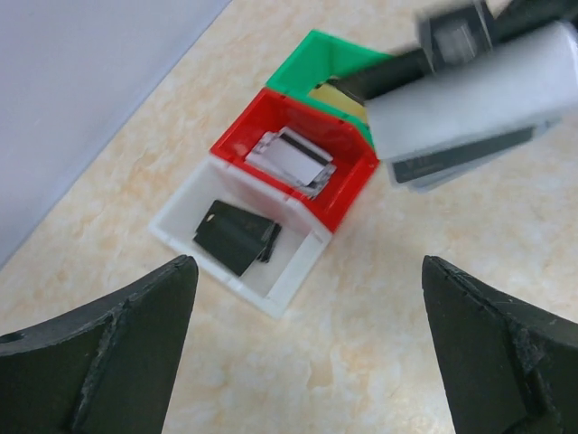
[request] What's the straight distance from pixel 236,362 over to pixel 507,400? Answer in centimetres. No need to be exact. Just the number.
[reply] 41
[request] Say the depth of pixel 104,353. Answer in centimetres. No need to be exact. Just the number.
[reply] 9
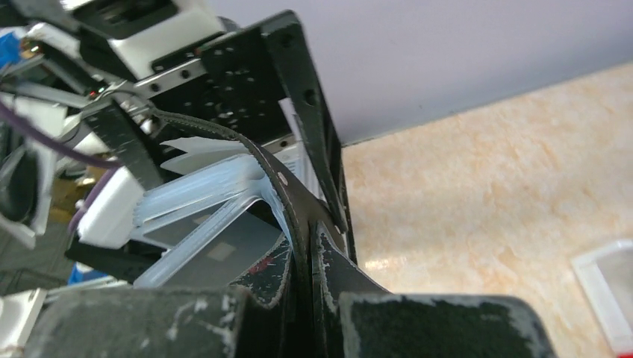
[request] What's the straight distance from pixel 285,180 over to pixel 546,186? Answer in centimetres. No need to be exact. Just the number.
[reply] 58
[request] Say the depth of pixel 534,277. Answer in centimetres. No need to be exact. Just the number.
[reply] 48
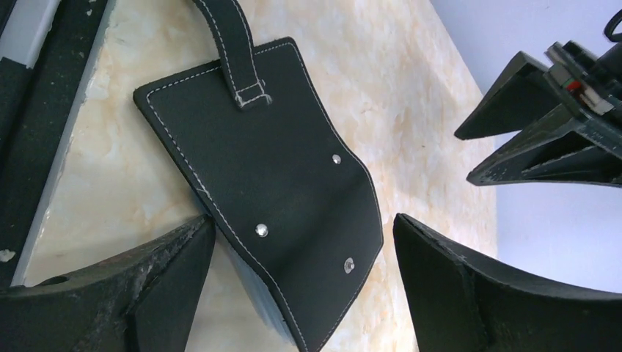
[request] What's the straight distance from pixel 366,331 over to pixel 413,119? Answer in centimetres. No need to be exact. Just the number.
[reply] 22
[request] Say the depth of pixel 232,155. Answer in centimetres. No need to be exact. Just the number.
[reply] 15
